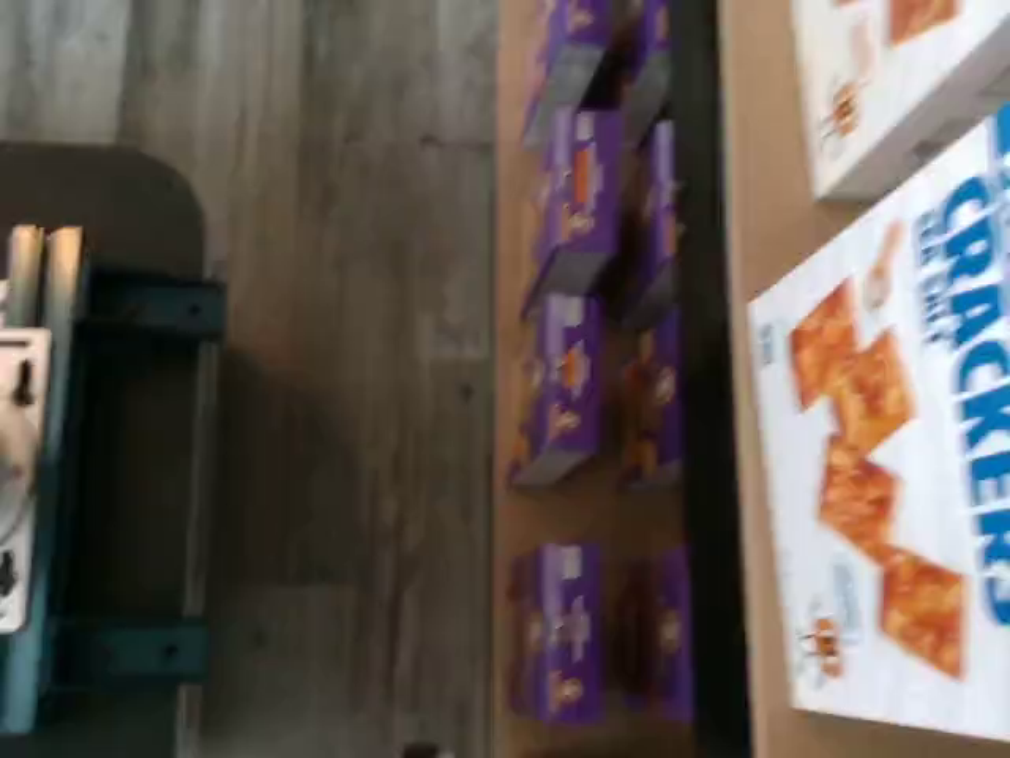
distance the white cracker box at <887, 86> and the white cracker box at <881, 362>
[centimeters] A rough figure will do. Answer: 11
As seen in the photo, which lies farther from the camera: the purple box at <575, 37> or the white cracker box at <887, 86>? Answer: purple box
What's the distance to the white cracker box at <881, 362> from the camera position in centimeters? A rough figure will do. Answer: 26
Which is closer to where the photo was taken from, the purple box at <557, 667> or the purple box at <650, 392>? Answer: purple box at <557, 667>
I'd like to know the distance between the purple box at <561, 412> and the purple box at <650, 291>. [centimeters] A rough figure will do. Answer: 19
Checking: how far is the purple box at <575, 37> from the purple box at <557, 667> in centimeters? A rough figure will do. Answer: 56
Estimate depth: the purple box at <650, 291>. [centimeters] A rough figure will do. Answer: 92
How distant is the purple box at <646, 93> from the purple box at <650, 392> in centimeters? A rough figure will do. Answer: 32
